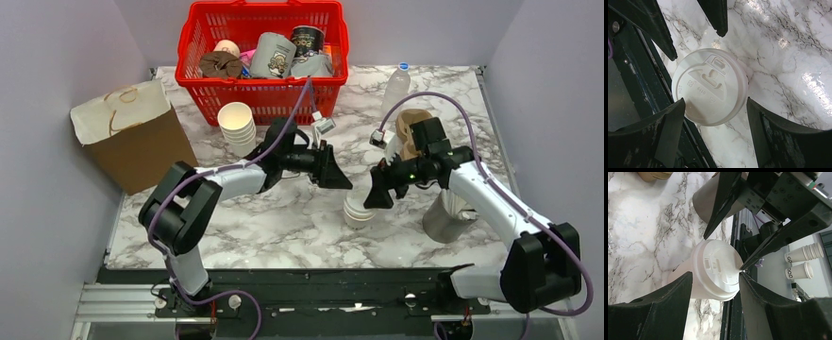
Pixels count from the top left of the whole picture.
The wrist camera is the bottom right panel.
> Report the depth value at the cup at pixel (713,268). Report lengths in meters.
0.176 m
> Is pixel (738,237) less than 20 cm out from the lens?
No
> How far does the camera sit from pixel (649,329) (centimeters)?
6.2 cm
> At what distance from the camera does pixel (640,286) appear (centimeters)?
21.7 cm
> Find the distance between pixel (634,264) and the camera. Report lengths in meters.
0.220 m
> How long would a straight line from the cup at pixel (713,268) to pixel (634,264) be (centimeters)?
13.6 cm
